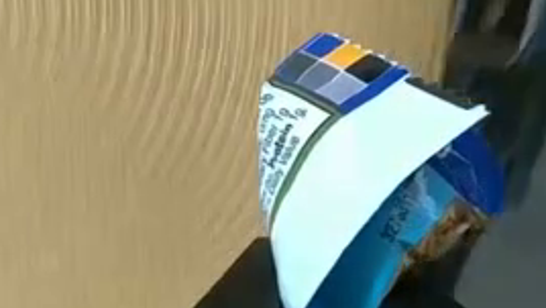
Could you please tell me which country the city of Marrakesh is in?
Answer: Marrakesh is in Morocco.
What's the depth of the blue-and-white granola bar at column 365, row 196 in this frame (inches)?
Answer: Looks like 3.1 in.
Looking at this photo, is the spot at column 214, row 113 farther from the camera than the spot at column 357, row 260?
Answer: Yes.
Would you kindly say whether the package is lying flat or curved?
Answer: It is curved
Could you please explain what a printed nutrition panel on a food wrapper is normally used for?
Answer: It is normally used to tell people about the nutrients in the food.
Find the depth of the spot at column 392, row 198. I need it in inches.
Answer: The camera is 3.2 in from the spot at column 392, row 198.
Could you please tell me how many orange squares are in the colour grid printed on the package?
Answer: One orange square
